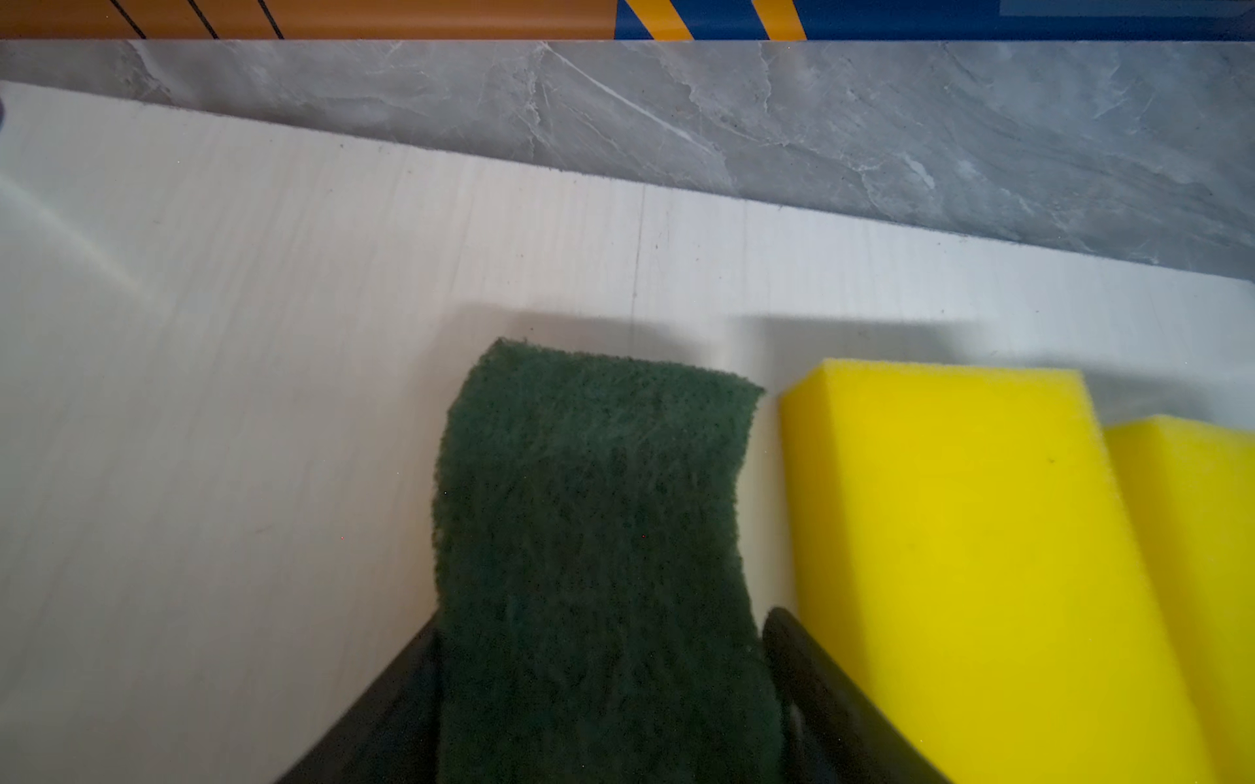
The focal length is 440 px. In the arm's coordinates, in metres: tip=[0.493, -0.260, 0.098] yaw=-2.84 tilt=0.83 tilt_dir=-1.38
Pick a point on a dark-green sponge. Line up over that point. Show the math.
Dark-green sponge: at (608, 679)
Where the gripper would land: (608, 638)
Offset right in the picture ≈ -0.001 m
Offset up in the picture ≈ -0.005 m
Picture right, in the arm's axes = (cos(yaw), sin(yaw)) = (cos(-2.84), sin(-2.84)) = (-0.955, -0.297)
Picture up, in the arm's axes = (-sin(yaw), cos(yaw)) = (0.297, -0.955)
Move = offset right · picture right + offset up · picture up = -0.001 · (-0.955, -0.297) + (-0.005) · (0.297, -0.955) = (-0.001, 0.005) m
Goal = tip + move = (0.493, -0.260) + (-0.001, 0.005) = (0.492, -0.255) m
Distance to move = √((-0.001)² + 0.005²) = 0.005 m
Lined up already (within 0.02 m)? 0.005 < 0.02, so yes
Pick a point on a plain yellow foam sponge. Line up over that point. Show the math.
Plain yellow foam sponge: at (978, 597)
Where the gripper would land: (608, 638)
Offset right in the picture ≈ 0.078 m
Offset up in the picture ≈ 0.007 m
Picture right, in the arm's axes = (cos(yaw), sin(yaw)) = (cos(-2.84), sin(-2.84)) = (-0.955, -0.297)
Picture up, in the arm's axes = (-sin(yaw), cos(yaw)) = (0.297, -0.955)
Move = offset right · picture right + offset up · picture up = 0.078 · (-0.955, -0.297) + 0.007 · (0.297, -0.955) = (-0.072, -0.030) m
Goal = tip + move = (0.493, -0.260) + (-0.072, -0.030) = (0.421, -0.290) m
Distance to move = √((-0.072)² + (-0.030)²) = 0.078 m
Lined up already (within 0.02 m)? 0.078 ≥ 0.02, so no
